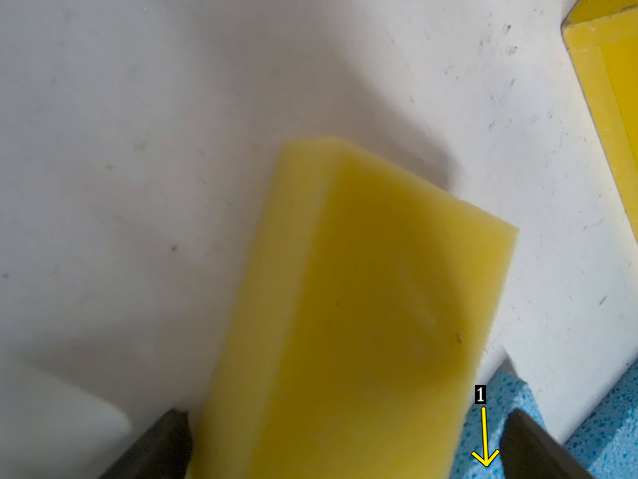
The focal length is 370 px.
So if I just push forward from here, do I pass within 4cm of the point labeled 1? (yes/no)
no

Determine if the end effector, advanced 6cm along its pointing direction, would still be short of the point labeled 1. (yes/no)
no

